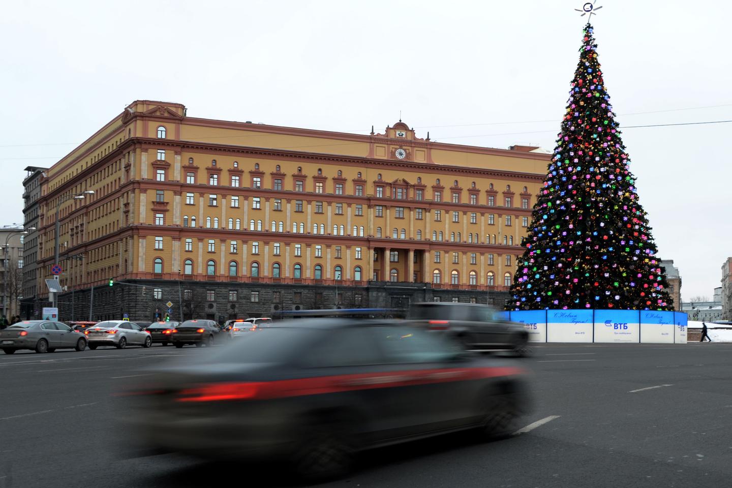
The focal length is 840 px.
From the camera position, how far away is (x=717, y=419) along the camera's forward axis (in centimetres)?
1156

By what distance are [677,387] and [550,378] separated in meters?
2.63

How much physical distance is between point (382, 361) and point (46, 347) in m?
30.9

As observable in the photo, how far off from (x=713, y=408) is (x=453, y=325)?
9.70 m

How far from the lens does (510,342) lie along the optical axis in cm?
2439

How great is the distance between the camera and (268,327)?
8.41m

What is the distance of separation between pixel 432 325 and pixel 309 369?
539 inches

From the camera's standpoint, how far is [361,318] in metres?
8.52

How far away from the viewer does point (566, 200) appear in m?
44.9

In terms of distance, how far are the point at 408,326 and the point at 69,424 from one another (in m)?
5.14

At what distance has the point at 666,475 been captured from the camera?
7707 millimetres

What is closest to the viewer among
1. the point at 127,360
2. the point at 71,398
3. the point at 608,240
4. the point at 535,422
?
the point at 535,422

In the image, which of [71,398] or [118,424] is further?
[71,398]

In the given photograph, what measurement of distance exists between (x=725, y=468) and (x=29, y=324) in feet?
106

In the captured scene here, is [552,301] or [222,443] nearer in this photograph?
[222,443]

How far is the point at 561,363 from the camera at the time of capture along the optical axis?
2328 cm

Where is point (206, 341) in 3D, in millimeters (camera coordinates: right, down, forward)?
(-8493, 5198, 44469)

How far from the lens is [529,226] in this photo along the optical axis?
4672 cm

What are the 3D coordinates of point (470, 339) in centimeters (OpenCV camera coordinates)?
(278, 253, 2219)

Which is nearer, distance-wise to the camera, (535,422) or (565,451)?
(565,451)

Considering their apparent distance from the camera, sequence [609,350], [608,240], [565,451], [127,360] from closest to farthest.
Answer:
[565,451] < [127,360] < [609,350] < [608,240]

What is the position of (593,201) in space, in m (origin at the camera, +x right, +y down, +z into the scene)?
(12.05, -2.25, 44.34)

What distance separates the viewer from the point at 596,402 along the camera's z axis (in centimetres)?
1334
